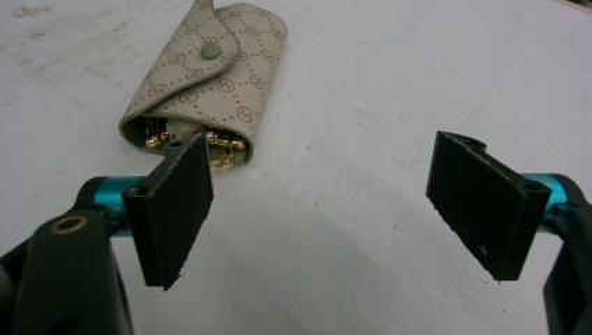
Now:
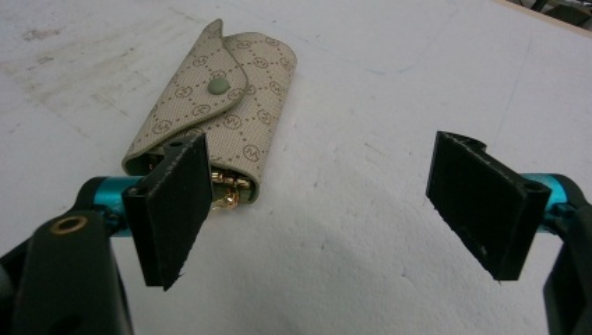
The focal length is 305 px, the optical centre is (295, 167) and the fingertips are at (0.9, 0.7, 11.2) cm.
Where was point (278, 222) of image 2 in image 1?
[273, 181]
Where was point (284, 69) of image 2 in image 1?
[275, 38]
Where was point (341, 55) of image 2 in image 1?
[331, 27]
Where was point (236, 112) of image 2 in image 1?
[230, 76]
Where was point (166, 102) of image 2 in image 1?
[160, 68]
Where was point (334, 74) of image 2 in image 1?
[325, 45]
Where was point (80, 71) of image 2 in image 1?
[73, 46]
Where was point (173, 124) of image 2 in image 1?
[168, 87]
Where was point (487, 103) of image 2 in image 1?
[476, 71]
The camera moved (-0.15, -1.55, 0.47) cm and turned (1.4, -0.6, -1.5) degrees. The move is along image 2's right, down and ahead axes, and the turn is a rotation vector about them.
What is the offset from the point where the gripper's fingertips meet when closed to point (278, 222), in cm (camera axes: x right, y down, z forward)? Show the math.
Same point in image 1: (273, 181)
Lens distortion: small
With the camera's turn undone = (273, 181) rotated by (-1.4, 0.6, 1.5) degrees = (276, 188)
Shift in y = 188 − 222 = -34 px
Pixels from centre = 188 − 167 = 21 px
Depth = (focal length × move down − pixels from centre × move ahead) ÷ shift = (305 × (-1.55) − 21 × 0.47) ÷ (-34) = (-472.75 − 9.87) ÷ (-34) = -482.62 ÷ (-34) = 14.2 cm
Right of the camera = (x − centre x) × depth ÷ focal length = (278 − 295) × 14.2 ÷ 305 = -0.8 cm
Down from the camera = (y − centre y) × depth ÷ focal length = (222 − 167) × 14.2 ÷ 305 = 2.6 cm
Offset = (right, down, depth) − fingertips = (-0.8, 2.6, 14.2) − (0.9, 0.7, 11.2) = (-1.7, 1.9, 3.0) cm
Between the fingers? no
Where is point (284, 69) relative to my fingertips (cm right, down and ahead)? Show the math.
Same point in image 1: (275, 38)
Lens distortion: small
With the camera's turn undone = (275, 38) rotated by (-1.4, 0.6, 1.5) degrees = (282, 46)
Shift in y = 46 − 69 = -23 px
Pixels from centre = 46 − 167 = -121 px
Depth = (focal length × move down − pixels from centre × move ahead) ÷ shift = (305 × (-1.55) − (-121) × 0.47) ÷ (-23) = (-472.75 − (-56.87)) ÷ (-23) = -415.88 ÷ (-23) = 18.1 cm
Right of the camera = (x − centre x) × depth ÷ focal length = (284 − 295) × 18.1 ÷ 305 = -0.7 cm
Down from the camera = (y − centre y) × depth ÷ focal length = (69 − 167) × 18.1 ÷ 305 = -5.8 cm
Offset = (right, down, depth) − fingertips = (-0.7, -5.8, 18.1) − (0.9, 0.7, 11.2) = (-1.6, -6.5, 6.9) cm
Between the fingers? no
